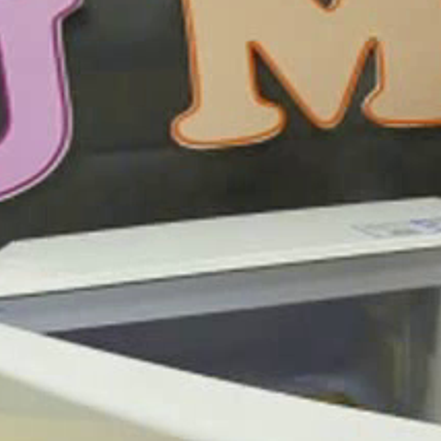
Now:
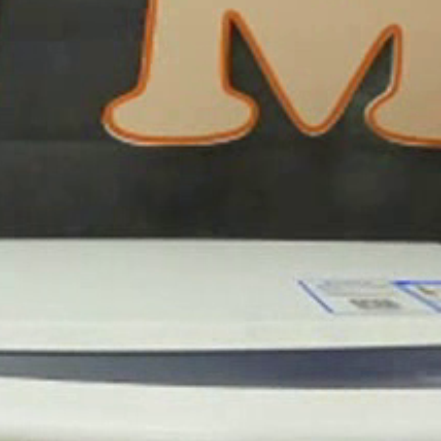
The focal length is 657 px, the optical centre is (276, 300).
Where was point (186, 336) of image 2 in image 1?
[308, 255]
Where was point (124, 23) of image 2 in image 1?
[171, 57]
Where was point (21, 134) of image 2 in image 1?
[104, 149]
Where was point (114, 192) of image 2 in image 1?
[187, 186]
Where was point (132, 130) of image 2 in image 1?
[195, 138]
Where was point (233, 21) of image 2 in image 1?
[254, 48]
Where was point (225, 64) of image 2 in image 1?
[254, 82]
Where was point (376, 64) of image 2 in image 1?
[365, 69]
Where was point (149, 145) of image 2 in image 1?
[209, 148]
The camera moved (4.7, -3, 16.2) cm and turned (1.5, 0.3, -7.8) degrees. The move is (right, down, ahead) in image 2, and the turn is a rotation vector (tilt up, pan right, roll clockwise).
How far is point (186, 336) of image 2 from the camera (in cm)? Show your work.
Match in image 1: (308, 255)
Lens distortion: too large to triangulate
Depth by eye ≈ 20.1 cm
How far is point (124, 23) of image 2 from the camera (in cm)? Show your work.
Match in image 1: (171, 57)
Lens distortion: too large to triangulate
Depth by eye ≈ 47.6 cm
